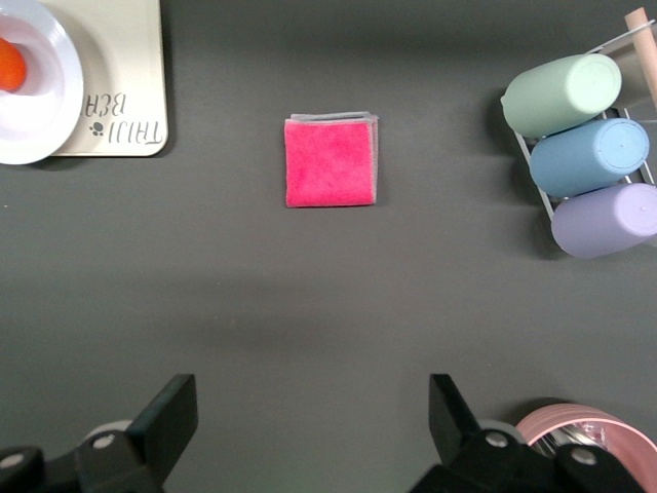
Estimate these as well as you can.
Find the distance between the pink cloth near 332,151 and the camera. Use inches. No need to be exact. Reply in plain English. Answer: Measured from the camera, the pink cloth near 332,151 is 20 inches away.
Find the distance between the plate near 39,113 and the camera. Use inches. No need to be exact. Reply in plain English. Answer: Measured from the camera, the plate near 39,113 is 22 inches away.
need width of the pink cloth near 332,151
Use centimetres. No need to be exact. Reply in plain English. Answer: A grasp on the pink cloth near 332,151 requires a jaw opening of about 12 centimetres.
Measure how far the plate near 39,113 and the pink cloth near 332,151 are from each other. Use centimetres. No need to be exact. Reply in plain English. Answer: Measured point to point, the plate near 39,113 and the pink cloth near 332,151 are 43 centimetres apart.
